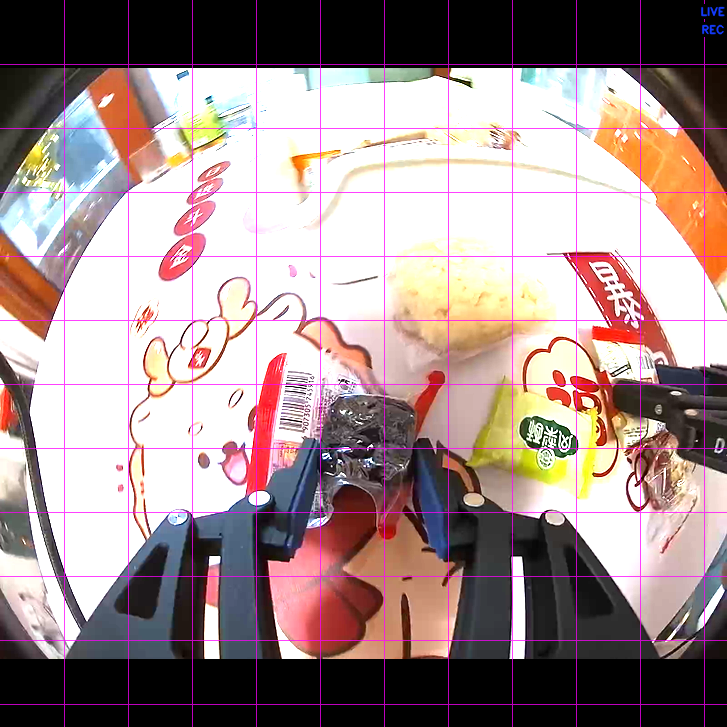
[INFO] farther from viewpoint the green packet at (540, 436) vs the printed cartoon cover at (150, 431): the printed cartoon cover
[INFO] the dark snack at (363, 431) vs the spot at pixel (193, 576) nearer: the spot at pixel (193, 576)
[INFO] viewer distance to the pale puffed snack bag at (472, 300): 12.5 cm
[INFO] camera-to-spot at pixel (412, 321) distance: 13.8 cm
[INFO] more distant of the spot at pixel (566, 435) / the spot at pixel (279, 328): the spot at pixel (279, 328)
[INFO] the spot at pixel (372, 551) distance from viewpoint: 11.2 cm
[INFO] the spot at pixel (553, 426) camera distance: 11.0 cm
